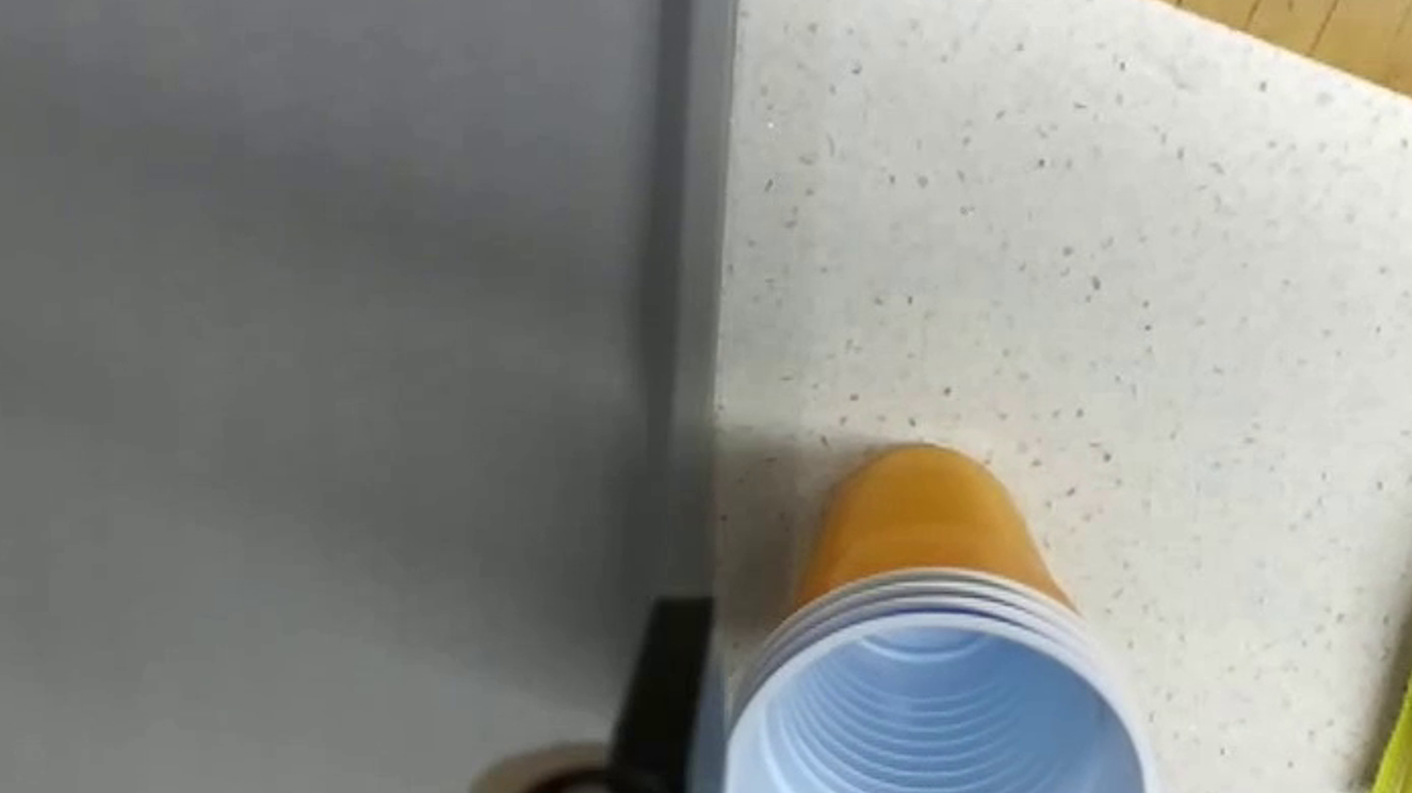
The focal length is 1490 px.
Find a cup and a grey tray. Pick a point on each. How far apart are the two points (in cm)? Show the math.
Cup: pixel (934, 765), depth: about 38.5 cm
Grey tray: pixel (147, 98), depth: about 39.5 cm
Difference in the image plane: about 27.1 cm
Depth difference = 39.5 - 38.5 = 1.0 cm
Distance = sqrt(difference in the image plane^2 + depth difference^2) = sqrt(27.1^2 + 1.0^2) = 27.1 cm
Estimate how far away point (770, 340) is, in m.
0.415
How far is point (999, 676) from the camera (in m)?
0.400
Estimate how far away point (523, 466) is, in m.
0.429
